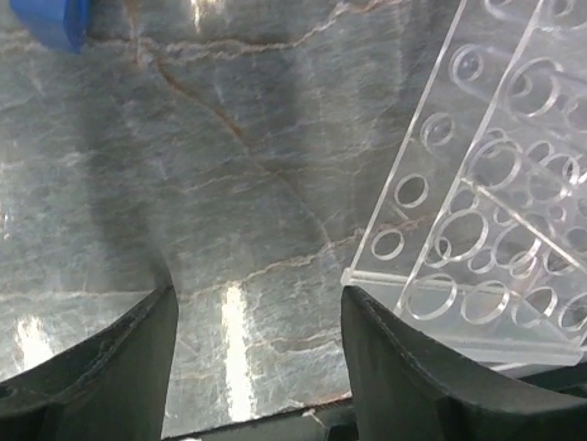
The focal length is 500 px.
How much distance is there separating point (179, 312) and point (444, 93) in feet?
0.338

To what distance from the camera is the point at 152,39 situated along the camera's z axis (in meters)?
0.114

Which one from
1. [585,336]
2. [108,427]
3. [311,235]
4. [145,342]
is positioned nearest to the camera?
[108,427]

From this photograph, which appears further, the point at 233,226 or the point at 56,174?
the point at 233,226

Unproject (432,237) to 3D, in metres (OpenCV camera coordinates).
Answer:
(0.047, 0.006, 0.169)

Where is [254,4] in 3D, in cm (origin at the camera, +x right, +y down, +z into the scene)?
(-0.9, -5.1, 11.8)

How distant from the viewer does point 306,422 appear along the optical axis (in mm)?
197

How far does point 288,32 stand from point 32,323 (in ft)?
0.357

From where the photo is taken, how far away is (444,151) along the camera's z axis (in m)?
0.154

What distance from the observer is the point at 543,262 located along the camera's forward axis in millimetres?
188

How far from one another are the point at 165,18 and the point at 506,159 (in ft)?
0.367

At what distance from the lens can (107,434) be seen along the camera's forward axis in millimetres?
81

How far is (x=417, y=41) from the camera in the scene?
0.443ft

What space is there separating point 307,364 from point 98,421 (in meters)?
0.113

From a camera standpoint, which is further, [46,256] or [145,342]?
[46,256]

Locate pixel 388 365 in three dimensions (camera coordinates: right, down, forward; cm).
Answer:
(1.8, 2.8, 9.5)

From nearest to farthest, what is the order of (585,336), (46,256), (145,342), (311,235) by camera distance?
(145,342), (46,256), (311,235), (585,336)

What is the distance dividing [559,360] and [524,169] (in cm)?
10.4

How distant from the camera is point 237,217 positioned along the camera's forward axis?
0.144m

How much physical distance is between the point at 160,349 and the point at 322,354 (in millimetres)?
76

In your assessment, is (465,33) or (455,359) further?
(465,33)

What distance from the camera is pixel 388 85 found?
0.138 metres

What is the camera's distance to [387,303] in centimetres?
17.6
